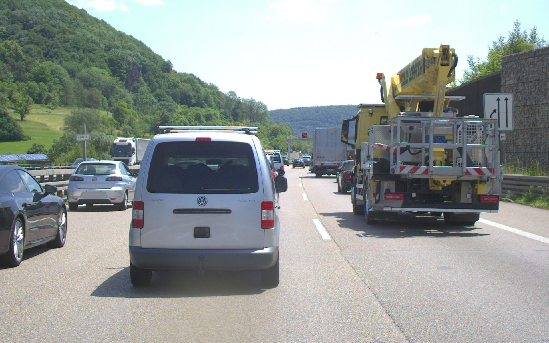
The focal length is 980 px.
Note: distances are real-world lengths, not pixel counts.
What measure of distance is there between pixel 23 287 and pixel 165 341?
12.4 ft

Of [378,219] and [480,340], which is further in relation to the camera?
[378,219]

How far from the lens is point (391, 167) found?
20.8 meters

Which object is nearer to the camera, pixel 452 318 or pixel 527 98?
pixel 452 318

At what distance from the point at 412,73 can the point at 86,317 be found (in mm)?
15490

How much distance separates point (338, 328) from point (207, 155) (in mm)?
4434

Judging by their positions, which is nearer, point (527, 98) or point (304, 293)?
point (304, 293)

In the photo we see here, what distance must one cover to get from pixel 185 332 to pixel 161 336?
0.23 metres

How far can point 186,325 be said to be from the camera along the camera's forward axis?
890 cm

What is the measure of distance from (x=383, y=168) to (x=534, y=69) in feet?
77.6

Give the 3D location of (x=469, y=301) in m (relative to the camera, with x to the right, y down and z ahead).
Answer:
(2.10, 1.42, 10.47)

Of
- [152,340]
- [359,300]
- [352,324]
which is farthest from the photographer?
[359,300]

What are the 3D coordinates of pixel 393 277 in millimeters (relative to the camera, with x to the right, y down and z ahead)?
(1532, 1379, 12458)

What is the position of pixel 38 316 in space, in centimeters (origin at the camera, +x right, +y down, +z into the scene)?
(-225, 142, 942)

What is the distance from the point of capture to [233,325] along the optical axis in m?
9.00

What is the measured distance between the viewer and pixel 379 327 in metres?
8.82

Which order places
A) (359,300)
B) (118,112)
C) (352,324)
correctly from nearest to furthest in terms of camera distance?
(352,324)
(359,300)
(118,112)

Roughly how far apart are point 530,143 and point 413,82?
2093 centimetres

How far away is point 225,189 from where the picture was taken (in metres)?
10.6

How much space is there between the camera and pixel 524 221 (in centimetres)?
2340

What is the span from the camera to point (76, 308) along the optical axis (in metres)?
9.98

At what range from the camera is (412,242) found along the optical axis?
17930mm

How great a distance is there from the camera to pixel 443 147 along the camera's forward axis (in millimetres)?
18883
